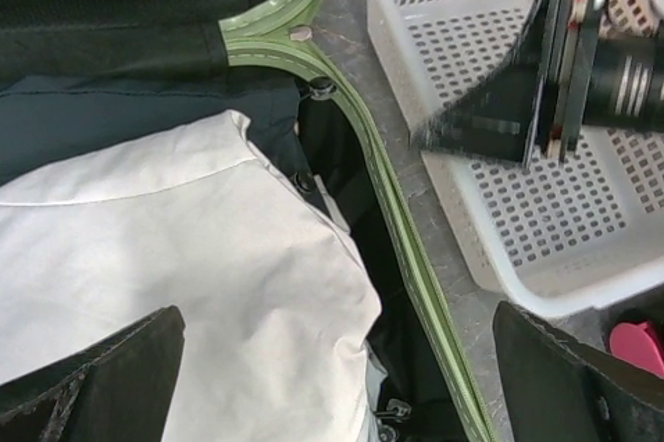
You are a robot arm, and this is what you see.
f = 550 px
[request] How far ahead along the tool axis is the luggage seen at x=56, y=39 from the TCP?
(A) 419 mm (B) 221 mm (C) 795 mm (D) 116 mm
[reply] B
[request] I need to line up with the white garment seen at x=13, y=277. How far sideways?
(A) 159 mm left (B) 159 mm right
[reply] A
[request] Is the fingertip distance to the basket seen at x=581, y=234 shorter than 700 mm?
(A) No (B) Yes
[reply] B
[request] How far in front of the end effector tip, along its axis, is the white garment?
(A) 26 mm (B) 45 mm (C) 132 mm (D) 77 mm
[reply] D
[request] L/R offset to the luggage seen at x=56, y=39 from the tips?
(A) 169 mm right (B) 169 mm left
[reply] B
